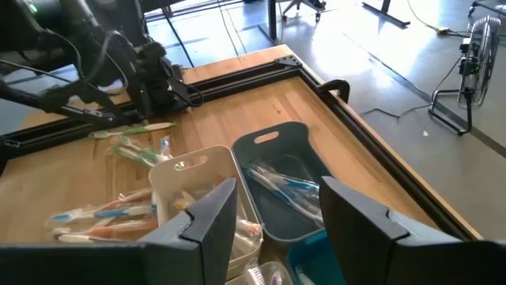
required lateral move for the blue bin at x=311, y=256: Right.
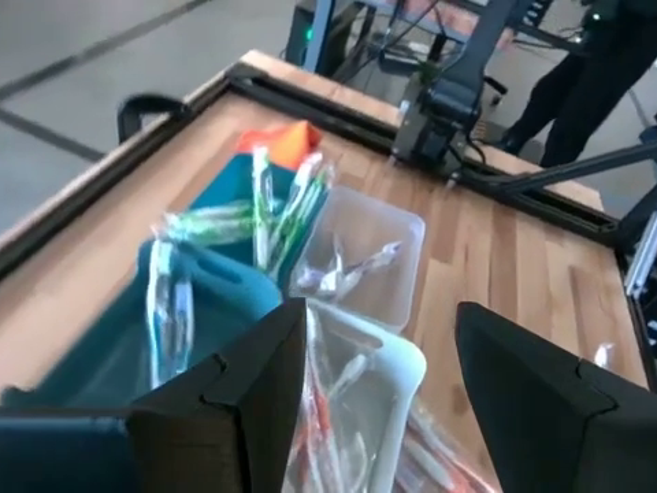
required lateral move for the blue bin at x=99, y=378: Left.
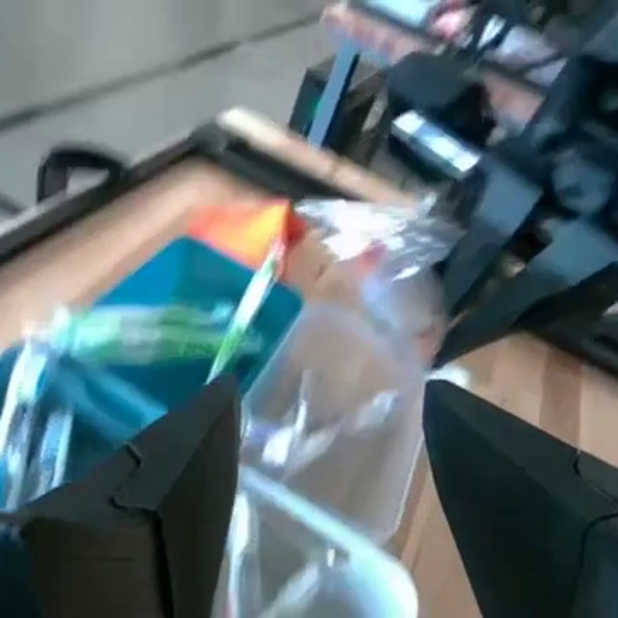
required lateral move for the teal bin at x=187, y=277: Left.
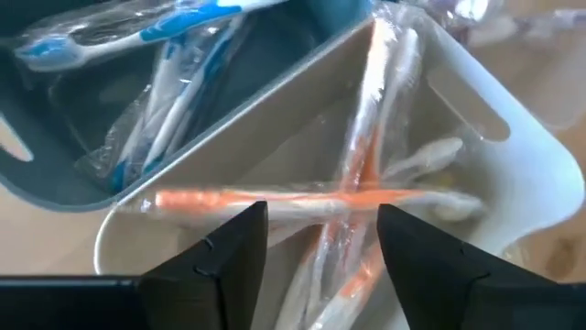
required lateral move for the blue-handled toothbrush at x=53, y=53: Left.
